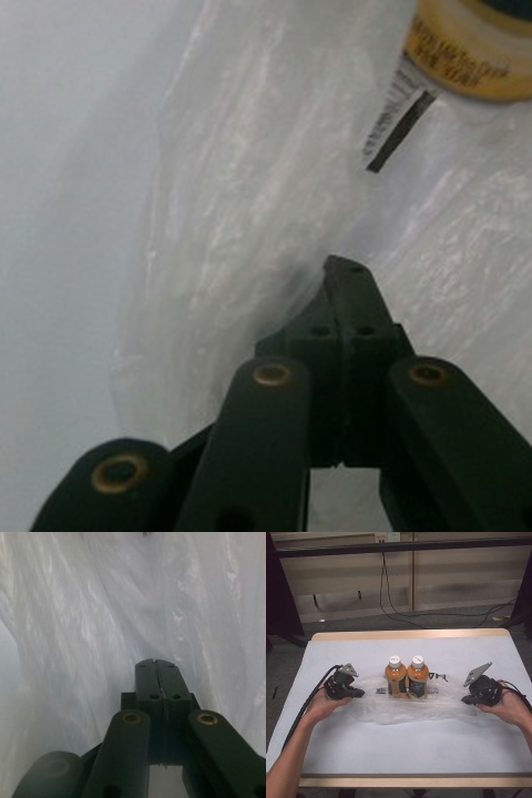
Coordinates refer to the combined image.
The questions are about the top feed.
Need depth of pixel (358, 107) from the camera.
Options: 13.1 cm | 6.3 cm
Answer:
13.1 cm
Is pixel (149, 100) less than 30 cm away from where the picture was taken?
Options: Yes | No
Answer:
Yes
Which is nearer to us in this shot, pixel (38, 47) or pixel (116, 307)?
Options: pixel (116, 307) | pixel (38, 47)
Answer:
pixel (116, 307)
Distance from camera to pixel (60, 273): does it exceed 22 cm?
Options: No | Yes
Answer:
No
